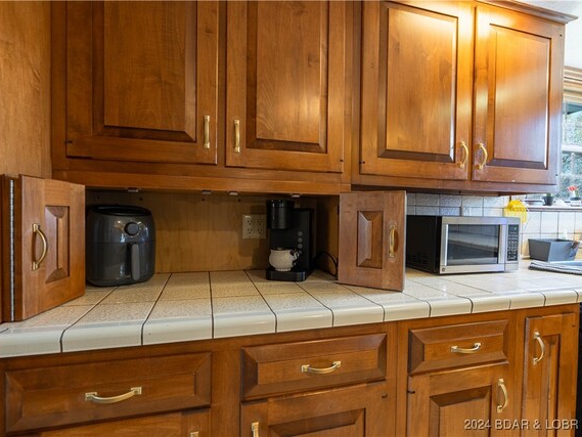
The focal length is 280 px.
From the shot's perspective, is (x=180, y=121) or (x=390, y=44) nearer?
(x=180, y=121)

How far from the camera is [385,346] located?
872 millimetres

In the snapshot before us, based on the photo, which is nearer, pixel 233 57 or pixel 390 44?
pixel 233 57

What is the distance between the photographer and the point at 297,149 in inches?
40.6

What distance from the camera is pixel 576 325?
110cm

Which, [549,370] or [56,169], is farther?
[549,370]

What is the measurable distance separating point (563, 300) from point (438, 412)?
24.7 inches

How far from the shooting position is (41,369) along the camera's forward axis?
2.04ft

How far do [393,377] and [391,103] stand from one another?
991 mm

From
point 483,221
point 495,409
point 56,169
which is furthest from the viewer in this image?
point 483,221

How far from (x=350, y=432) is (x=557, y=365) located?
2.82 feet

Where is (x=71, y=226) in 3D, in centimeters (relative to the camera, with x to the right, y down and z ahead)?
(-67, 2, 83)

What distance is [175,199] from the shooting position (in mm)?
1276

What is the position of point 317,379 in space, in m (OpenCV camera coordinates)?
(0.07, 0.46, 0.81)

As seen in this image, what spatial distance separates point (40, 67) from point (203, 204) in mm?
710

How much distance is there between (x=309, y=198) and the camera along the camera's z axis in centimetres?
141

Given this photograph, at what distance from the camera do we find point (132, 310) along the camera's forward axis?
772 mm

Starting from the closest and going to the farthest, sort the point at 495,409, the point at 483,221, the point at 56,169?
the point at 56,169 → the point at 495,409 → the point at 483,221

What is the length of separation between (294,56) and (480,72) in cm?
87

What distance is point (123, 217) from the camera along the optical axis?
0.99 metres

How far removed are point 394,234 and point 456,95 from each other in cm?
72

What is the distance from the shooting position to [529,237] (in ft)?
6.25

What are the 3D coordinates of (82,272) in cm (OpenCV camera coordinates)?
(-68, 18, 90)
